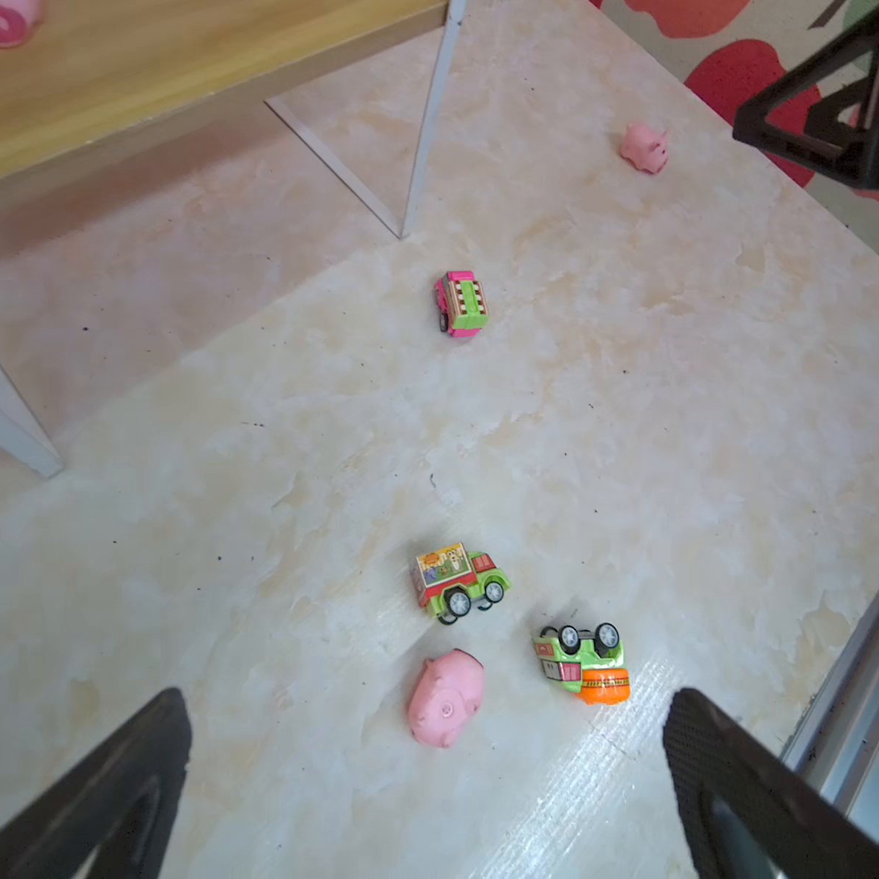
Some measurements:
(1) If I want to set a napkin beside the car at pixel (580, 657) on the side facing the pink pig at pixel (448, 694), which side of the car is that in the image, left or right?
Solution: Left.
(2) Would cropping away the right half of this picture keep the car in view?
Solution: No.
